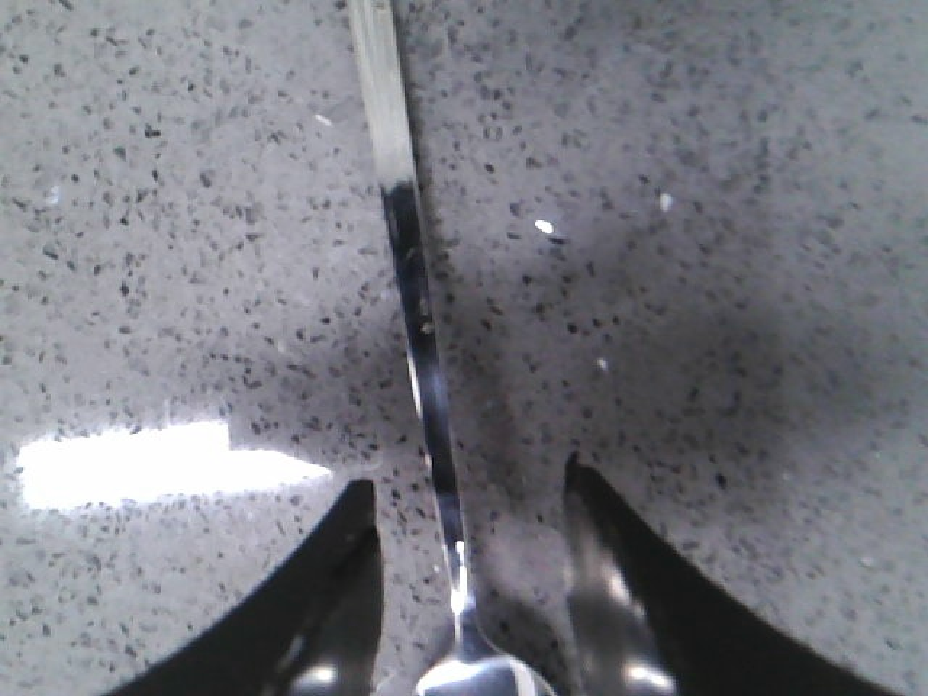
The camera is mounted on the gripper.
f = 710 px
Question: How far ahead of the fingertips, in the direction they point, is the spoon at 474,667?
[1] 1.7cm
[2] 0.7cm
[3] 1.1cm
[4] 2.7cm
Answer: [4]

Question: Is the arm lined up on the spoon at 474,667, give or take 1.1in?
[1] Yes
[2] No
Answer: [2]

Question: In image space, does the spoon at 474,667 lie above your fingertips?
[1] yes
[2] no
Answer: [2]

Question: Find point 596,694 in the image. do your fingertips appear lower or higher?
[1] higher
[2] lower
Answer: [1]

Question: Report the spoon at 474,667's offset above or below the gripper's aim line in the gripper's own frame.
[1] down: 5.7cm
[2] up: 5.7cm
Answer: [1]

